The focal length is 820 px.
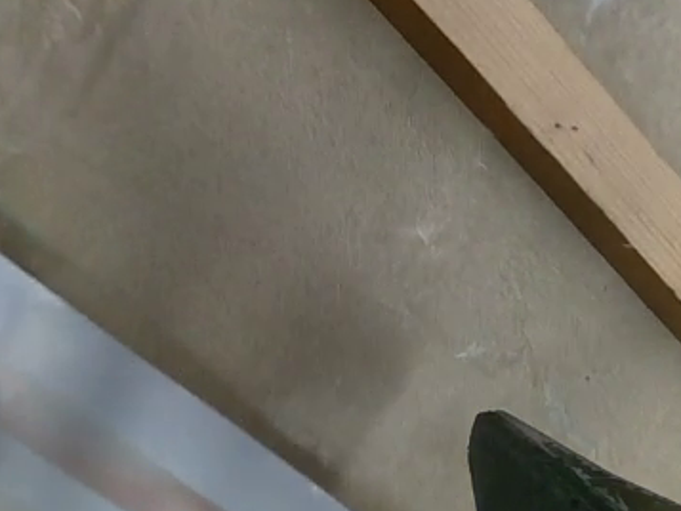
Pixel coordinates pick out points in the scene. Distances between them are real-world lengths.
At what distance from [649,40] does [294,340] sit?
9.2 cm

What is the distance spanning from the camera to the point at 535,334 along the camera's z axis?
17.7 cm

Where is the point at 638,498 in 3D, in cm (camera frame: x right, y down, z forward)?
(3.6, 3.0, 10.2)

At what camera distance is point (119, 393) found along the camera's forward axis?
15.6 cm

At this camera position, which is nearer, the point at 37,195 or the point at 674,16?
the point at 37,195

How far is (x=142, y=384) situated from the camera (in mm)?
157

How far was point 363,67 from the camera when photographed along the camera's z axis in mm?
155

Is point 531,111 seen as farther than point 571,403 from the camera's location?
No

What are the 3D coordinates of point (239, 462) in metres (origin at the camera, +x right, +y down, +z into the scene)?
(-0.021, 0.043, 0.165)

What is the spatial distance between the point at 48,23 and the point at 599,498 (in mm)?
114

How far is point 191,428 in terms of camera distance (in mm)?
161

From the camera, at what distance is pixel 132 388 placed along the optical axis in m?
0.156

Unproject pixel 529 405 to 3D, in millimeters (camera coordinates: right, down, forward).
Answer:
(40, 33, 181)

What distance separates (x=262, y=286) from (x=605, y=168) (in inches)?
2.62

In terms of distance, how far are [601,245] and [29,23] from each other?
117 millimetres

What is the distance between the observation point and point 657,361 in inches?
7.35

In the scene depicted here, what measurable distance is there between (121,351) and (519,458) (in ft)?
0.251

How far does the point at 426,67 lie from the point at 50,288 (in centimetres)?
8.2

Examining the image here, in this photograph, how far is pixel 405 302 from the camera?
6.61 inches

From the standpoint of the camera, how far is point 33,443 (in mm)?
154

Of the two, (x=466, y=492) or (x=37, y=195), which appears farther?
(x=466, y=492)
